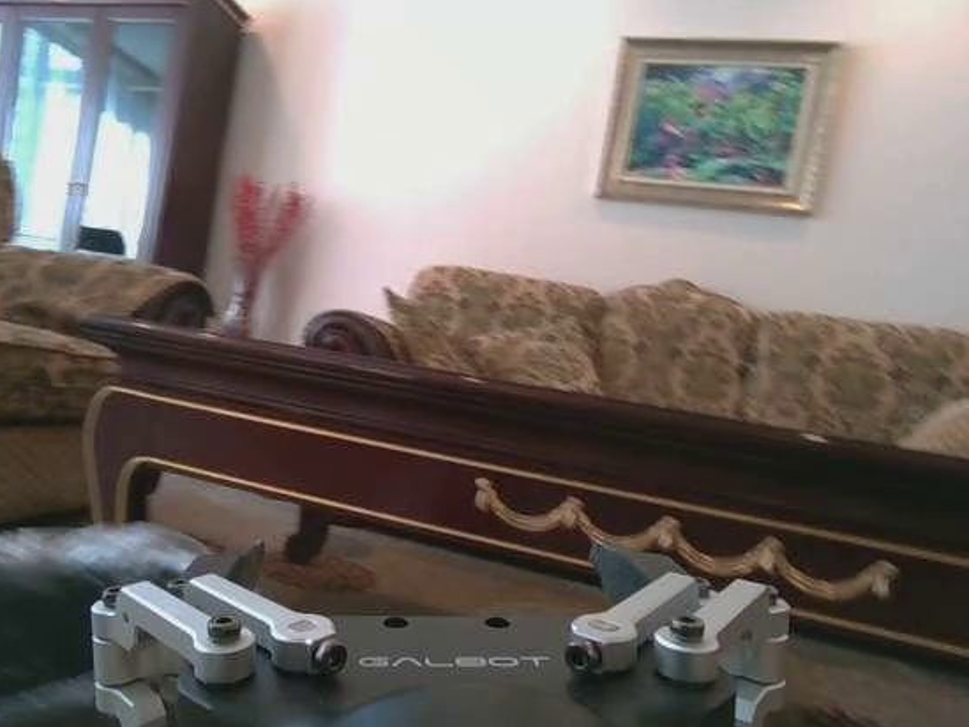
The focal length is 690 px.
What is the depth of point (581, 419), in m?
0.803
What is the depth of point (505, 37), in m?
2.958
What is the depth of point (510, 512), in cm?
85.2
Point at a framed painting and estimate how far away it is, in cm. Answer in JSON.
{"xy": [717, 124], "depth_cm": 269.3}
